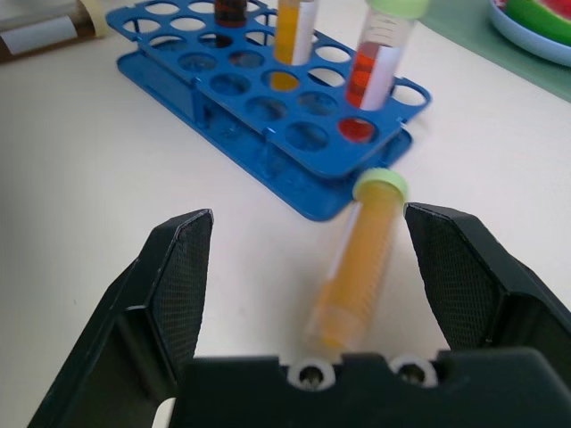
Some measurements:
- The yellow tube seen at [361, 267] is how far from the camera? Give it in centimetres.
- Approx. 18.8 centimetres
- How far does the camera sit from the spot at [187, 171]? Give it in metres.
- Approx. 0.251 metres
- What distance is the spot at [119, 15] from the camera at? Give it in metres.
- Approx. 0.284 metres
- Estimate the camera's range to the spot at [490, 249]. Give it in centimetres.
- Approx. 6.9 centimetres
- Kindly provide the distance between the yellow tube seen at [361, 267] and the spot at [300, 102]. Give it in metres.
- Approx. 0.125 metres
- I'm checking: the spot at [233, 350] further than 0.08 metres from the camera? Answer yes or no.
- Yes
